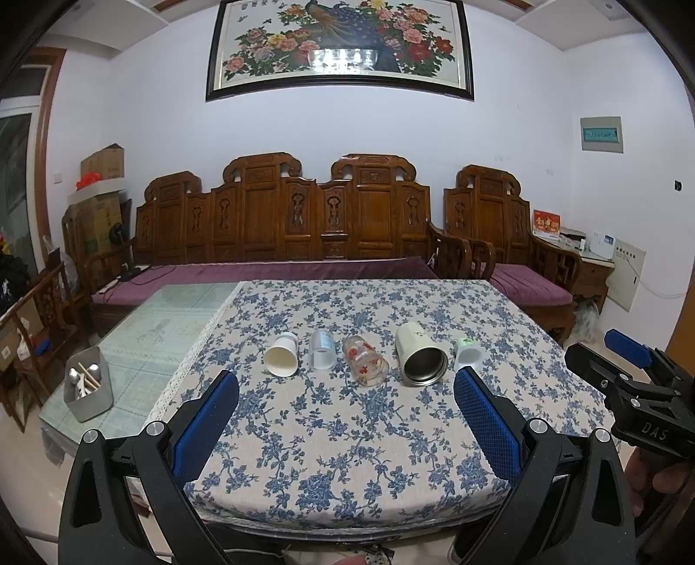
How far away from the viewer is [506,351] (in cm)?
57.6

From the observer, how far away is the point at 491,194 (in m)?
1.53

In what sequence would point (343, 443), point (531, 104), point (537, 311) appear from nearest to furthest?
point (343, 443) < point (537, 311) < point (531, 104)

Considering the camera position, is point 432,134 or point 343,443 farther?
point 432,134

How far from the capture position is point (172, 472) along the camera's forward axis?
0.05 m

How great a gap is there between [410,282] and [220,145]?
1510mm

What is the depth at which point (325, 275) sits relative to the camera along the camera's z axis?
1.36 meters

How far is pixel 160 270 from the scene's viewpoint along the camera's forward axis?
4.766ft

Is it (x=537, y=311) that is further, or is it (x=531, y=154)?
(x=531, y=154)

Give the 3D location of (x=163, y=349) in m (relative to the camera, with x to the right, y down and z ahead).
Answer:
(-0.481, 0.142, 0.567)

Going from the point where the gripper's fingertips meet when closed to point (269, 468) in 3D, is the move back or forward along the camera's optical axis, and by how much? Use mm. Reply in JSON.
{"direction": "forward", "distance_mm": 192}

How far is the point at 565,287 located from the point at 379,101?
5.313 ft

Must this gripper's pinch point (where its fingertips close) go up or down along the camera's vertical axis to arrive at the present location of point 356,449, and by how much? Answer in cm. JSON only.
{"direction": "down", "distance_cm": 20.0}

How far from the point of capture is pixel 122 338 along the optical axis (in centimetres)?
59.0

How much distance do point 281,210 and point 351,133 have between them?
65.9 cm

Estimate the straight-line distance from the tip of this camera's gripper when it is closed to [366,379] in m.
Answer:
0.40

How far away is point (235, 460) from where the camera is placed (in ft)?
1.07

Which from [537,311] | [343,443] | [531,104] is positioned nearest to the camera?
[343,443]

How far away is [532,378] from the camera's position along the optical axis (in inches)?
18.76

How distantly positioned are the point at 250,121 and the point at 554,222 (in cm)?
227.7

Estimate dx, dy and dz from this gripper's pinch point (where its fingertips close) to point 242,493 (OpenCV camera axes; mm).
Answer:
(-146, 241, 146)

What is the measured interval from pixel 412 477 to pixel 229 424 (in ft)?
1.01

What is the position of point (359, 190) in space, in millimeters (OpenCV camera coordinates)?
(77, -640, 1539)

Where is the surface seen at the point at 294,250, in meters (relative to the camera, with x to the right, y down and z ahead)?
(-0.324, -0.272, 1.602)

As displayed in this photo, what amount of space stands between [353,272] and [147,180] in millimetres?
1731

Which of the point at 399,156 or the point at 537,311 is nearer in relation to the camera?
the point at 537,311

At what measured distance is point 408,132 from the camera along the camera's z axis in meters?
1.44
